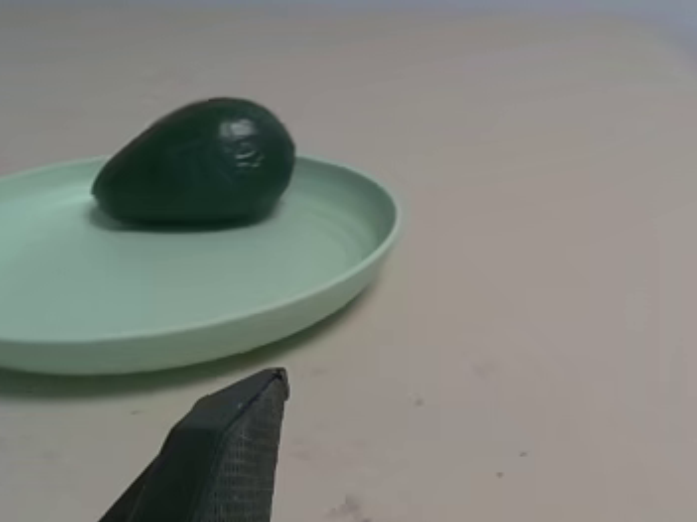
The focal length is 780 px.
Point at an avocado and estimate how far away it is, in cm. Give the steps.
Pixel: (195, 161)
Opposite edges: (189, 103), (198, 228)
Size in pixels = √((198 - 189)² + (228 - 103)²) = 125 px
Physical size ≈ 5.4 cm
Distance from the camera = focal length · physical size / size in pixels = 780 · 5.4 / 125 = 33.7 cm
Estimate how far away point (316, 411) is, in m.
0.25
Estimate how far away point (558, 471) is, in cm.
22.9
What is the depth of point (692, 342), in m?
0.30
